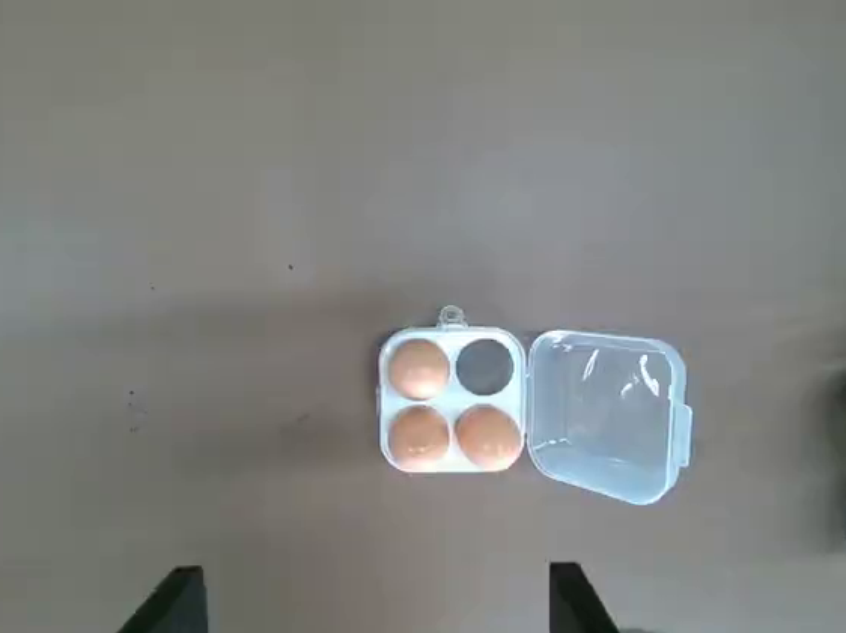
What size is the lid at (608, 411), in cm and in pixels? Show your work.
Real size: about 10.0 cm
Edges: (601, 492), (615, 336)
Size in the image = sqrt((615 - 601)^2 + (492 - 336)^2) = 157 px
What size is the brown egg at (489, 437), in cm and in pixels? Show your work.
Real size: about 4.7 cm
Edges: (465, 413), (514, 462)
Size in the image = sqrt((514 - 465)^2 + (462 - 413)^2) = 69 px
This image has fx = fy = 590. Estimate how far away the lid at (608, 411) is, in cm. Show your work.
Distance = focal length * real size / size in the image = 590 * 10.0 / 157 = 37.6 cm
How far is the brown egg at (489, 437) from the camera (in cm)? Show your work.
Distance = focal length * real size / size in the image = 590 * 4.7 / 69 = 40.2 cm
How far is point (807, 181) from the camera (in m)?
0.418
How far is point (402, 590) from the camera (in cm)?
46.5
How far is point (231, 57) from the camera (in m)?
0.398
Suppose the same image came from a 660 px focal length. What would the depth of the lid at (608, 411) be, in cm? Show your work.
Distance = focal length * real size / size in the image = 660 * 10.0 / 157 = 42.0 cm
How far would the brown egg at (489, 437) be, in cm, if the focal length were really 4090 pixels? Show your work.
Distance = focal length * real size / size in the image = 4090 * 4.7 / 69 = 278.6 cm
